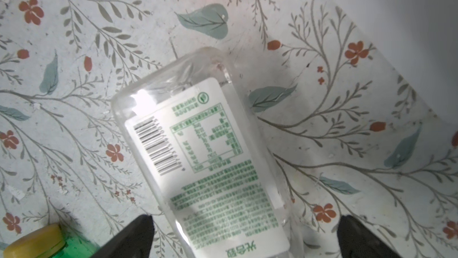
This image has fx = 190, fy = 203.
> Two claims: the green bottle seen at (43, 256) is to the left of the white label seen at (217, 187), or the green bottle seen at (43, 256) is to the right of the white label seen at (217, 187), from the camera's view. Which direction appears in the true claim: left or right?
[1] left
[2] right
1
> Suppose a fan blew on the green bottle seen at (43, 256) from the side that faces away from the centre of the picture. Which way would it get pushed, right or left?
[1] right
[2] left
1
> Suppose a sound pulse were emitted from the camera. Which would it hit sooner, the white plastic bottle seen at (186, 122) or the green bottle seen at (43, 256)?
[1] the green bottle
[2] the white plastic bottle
2
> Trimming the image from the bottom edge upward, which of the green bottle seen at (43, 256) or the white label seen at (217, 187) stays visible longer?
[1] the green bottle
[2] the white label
2
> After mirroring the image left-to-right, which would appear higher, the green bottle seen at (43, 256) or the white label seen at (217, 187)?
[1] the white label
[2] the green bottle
1
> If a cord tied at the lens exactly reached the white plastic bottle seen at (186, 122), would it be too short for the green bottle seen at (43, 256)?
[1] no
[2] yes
2
